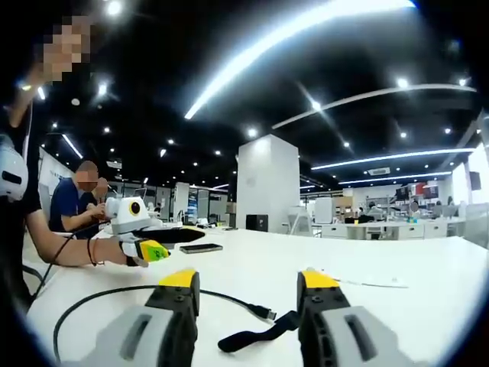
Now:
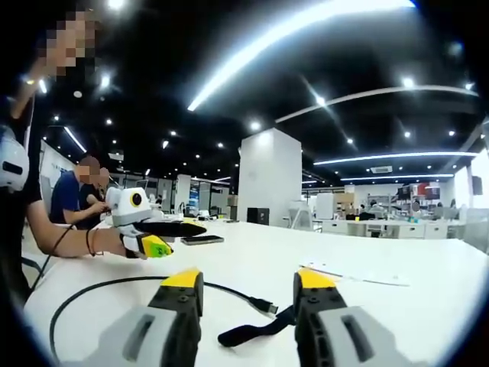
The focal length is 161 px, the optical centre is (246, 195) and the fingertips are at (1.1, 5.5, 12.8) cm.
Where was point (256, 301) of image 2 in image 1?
[255, 308]
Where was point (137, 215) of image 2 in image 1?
[136, 224]
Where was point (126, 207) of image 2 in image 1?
[125, 216]
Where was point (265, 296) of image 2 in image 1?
[263, 303]
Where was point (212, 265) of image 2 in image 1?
[211, 273]
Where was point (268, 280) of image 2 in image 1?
[268, 286]
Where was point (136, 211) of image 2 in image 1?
[135, 219]
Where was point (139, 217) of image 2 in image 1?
[138, 226]
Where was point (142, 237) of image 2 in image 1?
[140, 242]
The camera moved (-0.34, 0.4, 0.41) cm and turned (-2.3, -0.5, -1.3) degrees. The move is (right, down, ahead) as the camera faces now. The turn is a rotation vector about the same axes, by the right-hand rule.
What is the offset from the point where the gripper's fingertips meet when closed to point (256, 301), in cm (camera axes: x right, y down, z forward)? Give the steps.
In image 1: (255, 308)
Lens distortion: too large to triangulate
Estimated depth ≈ 19.7 cm
Right of the camera ≈ 1.5 cm
Down from the camera ≈ 15.4 cm
From the fingertips = (right, down, depth) - fingertips = (1.5, 15.4, 19.7) - (1.1, 5.5, 12.8) = (0.4, 9.9, 6.9) cm
If I closed now, would that point be between the fingertips? no
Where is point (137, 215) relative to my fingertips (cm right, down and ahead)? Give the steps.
In image 1: (136, 224)
Lens distortion: too large to triangulate
Estimated depth ≈ 24.3 cm
Right of the camera ≈ -19.6 cm
Down from the camera ≈ 3.8 cm
From the fingertips = (right, down, depth) - fingertips = (-19.6, 3.8, 24.3) - (1.1, 5.5, 12.8) = (-20.7, -1.7, 11.5) cm
If I closed now, would that point be between the fingertips? no
